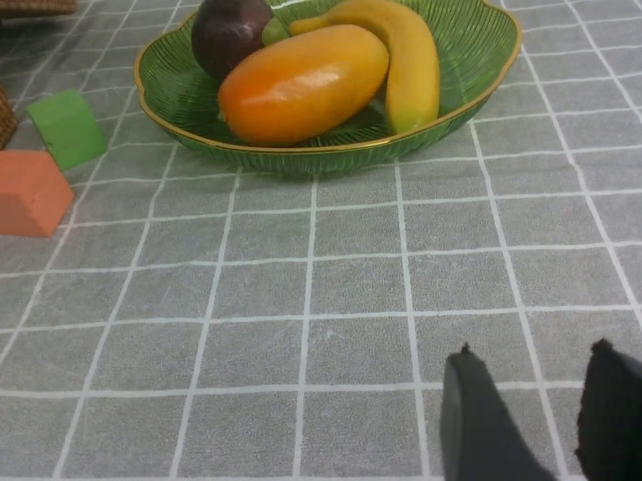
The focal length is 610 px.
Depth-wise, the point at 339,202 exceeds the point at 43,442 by 10 cm.
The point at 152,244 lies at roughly 34 cm from the camera.
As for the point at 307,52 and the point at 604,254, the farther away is the point at 307,52.
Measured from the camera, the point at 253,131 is 35 cm away.
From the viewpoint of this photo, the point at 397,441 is 24 cm away.
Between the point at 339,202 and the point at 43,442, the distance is 19 cm.
